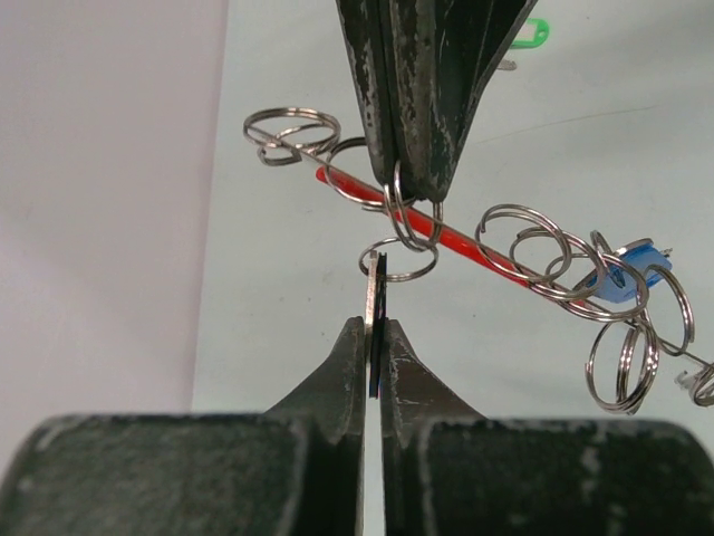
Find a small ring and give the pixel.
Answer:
(399,265)

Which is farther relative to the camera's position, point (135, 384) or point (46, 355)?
point (135, 384)

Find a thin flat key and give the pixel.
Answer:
(374, 295)

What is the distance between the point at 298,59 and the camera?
2.049ft

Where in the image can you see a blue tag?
(627, 283)

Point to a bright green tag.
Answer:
(530, 34)

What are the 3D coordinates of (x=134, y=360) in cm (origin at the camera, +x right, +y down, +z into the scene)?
(-30.0, 12.5, 66.3)

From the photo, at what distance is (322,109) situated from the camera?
1.908 ft

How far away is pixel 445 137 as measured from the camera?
0.098 meters

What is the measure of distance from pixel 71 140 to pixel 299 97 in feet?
0.947

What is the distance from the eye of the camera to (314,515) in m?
0.041

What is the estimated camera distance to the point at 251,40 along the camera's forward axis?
2.320 feet

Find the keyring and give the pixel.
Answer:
(479, 232)

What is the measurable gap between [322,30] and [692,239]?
480 mm

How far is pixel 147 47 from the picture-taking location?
684mm

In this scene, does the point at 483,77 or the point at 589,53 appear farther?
the point at 589,53

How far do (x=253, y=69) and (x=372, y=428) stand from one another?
69.9 cm

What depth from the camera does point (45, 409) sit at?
58.9 cm

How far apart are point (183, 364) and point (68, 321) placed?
0.166 metres

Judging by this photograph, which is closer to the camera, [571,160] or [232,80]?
[571,160]

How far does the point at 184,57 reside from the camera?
0.722 meters

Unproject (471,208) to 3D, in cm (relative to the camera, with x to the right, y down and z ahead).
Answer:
(10.3, -5.3, 42.6)
